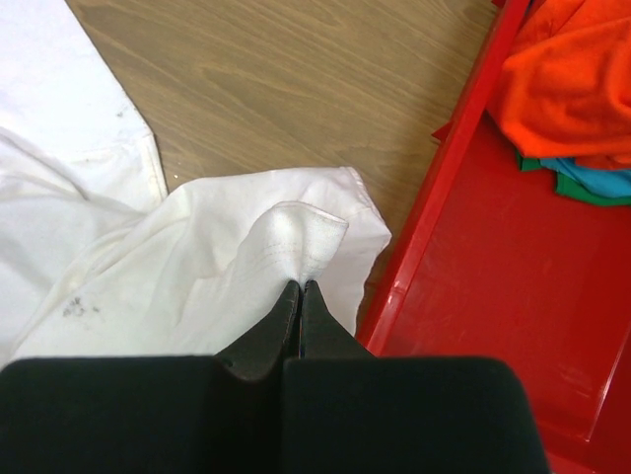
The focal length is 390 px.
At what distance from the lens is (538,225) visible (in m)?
0.371

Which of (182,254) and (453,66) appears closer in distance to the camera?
(182,254)

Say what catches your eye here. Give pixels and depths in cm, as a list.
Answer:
- bunched orange t-shirt (572, 80): 28.9 cm
- red tray (444, 197): 27.4 cm

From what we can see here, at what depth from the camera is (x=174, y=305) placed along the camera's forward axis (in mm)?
269

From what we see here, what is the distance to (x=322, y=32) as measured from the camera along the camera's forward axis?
345 millimetres

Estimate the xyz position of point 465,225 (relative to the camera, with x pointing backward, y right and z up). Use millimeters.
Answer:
(-359, 137, 12)

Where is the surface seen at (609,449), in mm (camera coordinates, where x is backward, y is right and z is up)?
(-356, 271, -195)

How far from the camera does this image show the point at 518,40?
30.1 centimetres

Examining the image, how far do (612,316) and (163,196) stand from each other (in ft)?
1.444

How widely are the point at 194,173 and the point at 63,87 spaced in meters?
0.121

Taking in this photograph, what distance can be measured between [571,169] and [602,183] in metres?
0.032

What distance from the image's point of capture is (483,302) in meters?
0.360

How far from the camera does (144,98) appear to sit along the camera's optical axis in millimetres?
319

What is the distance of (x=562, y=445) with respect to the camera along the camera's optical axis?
35.6 centimetres

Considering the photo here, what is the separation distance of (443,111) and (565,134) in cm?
10.4

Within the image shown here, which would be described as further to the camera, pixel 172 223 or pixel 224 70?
pixel 224 70

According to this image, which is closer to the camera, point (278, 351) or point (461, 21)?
point (278, 351)

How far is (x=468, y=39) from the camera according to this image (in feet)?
1.206
